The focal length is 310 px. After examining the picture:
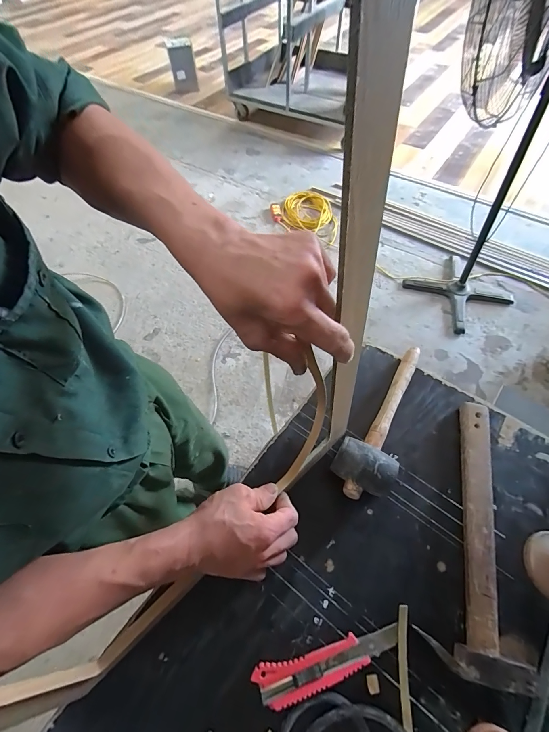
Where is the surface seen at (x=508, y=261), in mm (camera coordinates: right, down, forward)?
(1359, -606, 1826)

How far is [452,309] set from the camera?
5.411ft

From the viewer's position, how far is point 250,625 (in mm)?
380

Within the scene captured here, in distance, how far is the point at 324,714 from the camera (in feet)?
1.095

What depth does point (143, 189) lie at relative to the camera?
0.861ft

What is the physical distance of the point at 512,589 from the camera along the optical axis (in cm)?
39.4

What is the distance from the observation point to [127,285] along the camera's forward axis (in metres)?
1.879

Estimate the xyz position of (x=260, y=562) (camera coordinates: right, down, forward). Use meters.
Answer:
(-0.016, 0.225, 0.360)

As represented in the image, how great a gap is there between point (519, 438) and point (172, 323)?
157.9 cm

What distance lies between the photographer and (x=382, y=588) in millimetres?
396

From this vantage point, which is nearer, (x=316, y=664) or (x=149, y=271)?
(x=316, y=664)

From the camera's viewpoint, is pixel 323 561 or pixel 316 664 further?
pixel 323 561

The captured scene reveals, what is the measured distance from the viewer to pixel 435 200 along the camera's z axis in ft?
7.102

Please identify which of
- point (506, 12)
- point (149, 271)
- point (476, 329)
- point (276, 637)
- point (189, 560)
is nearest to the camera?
point (189, 560)

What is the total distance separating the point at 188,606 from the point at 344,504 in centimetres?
23.6

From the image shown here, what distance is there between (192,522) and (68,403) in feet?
0.568

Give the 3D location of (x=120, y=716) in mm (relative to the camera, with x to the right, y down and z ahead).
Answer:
(-166, 378, 339)

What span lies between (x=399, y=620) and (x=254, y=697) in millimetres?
182

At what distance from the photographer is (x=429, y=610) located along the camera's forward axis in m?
0.384

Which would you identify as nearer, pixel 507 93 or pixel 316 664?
pixel 316 664

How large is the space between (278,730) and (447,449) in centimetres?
39.8

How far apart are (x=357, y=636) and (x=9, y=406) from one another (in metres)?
0.429

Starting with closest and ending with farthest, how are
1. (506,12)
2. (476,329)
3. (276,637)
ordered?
(276,637)
(506,12)
(476,329)
